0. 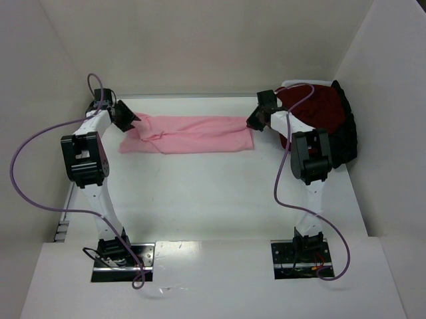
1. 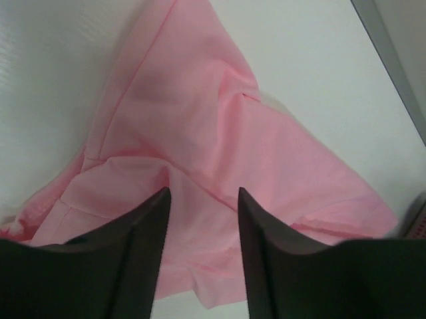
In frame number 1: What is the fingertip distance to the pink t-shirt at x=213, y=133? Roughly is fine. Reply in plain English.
Roughly 64 mm.

